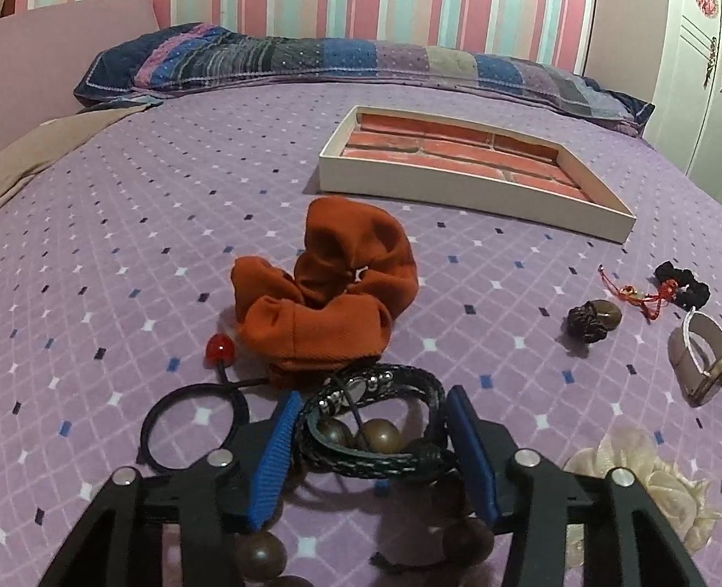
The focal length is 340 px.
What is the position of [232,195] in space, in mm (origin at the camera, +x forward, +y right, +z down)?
(299, -122, -94)

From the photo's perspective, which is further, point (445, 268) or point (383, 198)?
point (383, 198)

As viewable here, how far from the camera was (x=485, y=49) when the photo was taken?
1286 mm

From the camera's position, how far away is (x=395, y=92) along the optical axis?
777 mm

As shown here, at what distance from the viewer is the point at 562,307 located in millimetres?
204

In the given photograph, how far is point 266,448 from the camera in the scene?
7.7 centimetres

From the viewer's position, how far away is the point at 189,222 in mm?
260

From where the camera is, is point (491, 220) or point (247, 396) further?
point (491, 220)

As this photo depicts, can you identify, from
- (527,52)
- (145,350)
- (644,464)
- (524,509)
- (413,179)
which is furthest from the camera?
(527,52)

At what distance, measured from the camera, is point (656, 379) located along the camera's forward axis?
15.4 cm

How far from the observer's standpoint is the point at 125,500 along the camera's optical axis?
0.169 feet

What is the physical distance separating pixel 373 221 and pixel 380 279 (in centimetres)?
2.7

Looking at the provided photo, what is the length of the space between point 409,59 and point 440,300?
993mm

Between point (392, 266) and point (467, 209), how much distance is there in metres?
0.171

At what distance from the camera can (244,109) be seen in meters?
0.593

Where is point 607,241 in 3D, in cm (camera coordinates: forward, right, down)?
(28.8, 25.9, -5.7)

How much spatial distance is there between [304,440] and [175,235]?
21.4 cm
